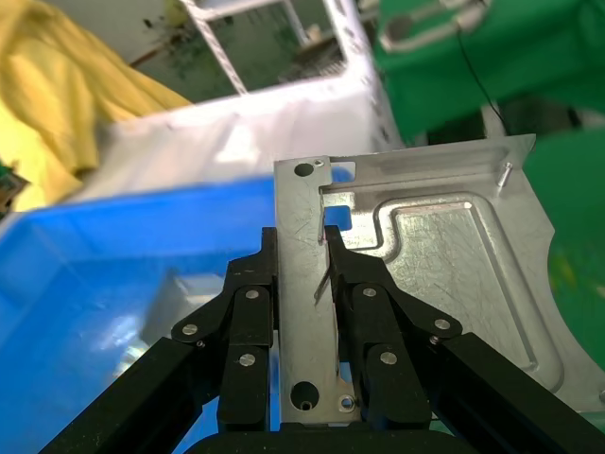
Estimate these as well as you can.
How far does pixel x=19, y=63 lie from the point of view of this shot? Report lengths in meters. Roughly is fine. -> 0.61 meters
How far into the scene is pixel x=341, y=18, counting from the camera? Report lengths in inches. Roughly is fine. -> 19 inches
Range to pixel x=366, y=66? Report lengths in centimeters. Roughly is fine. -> 49 centimeters
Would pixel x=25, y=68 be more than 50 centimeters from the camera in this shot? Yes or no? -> Yes
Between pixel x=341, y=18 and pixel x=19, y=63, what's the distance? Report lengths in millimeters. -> 507 millimeters
